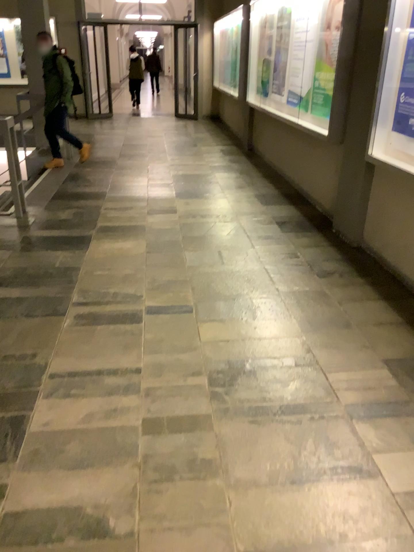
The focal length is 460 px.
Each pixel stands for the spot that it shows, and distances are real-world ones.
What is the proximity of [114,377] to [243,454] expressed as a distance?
745mm

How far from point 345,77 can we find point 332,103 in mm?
253

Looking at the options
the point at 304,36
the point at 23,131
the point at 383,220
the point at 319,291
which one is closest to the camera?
the point at 319,291

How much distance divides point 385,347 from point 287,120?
317 centimetres

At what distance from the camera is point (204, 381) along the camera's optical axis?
7.10 ft

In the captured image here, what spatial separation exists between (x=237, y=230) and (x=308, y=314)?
1.47 m

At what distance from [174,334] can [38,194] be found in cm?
300

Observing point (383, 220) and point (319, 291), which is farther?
point (383, 220)

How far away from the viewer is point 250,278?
10.5 feet

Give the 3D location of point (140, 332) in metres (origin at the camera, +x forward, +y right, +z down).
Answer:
(2.55, -0.37, 0.35)

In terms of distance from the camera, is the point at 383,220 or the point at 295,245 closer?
the point at 383,220

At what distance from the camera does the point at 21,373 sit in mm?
2195

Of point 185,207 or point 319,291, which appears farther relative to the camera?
point 185,207

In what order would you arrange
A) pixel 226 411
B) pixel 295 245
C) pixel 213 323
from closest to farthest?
pixel 226 411 < pixel 213 323 < pixel 295 245

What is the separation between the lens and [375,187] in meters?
3.50

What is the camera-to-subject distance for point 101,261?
342 cm

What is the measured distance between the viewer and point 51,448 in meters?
1.77

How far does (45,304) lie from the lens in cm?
283

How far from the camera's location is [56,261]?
135 inches

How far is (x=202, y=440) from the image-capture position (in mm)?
1827

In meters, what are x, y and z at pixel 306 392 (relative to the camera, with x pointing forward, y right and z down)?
(2.12, 0.46, 0.57)

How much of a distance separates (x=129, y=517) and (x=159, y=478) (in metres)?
0.18

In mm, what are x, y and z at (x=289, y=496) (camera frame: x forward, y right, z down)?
(1599, 289, 789)
